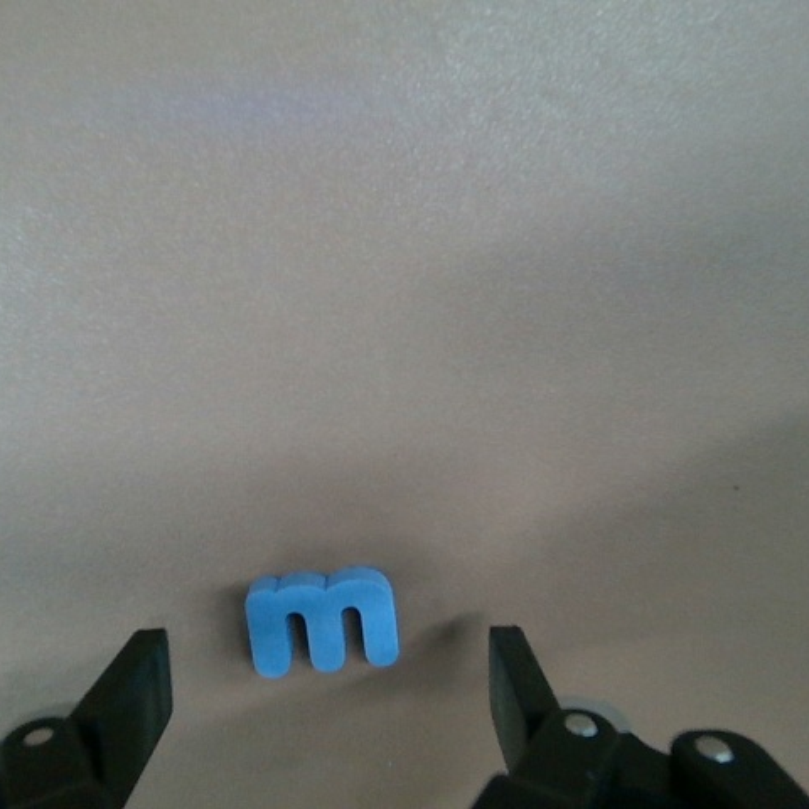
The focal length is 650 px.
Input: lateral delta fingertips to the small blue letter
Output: 4 millimetres to the left.
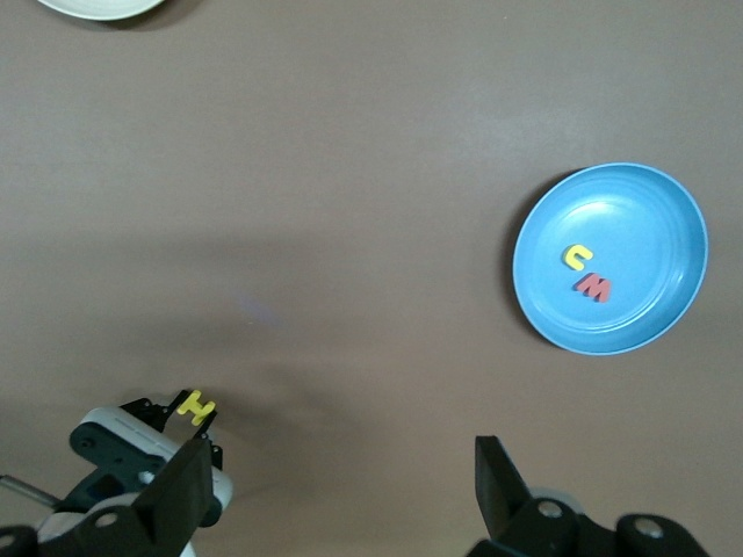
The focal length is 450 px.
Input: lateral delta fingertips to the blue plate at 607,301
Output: 262 millimetres to the right.
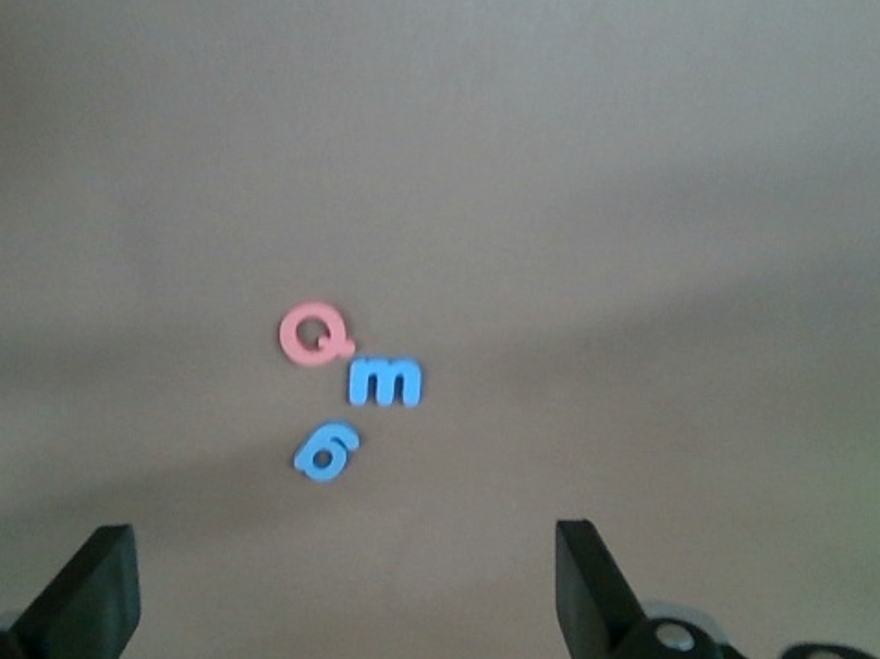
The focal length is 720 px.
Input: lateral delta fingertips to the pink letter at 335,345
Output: 17 millimetres to the left.
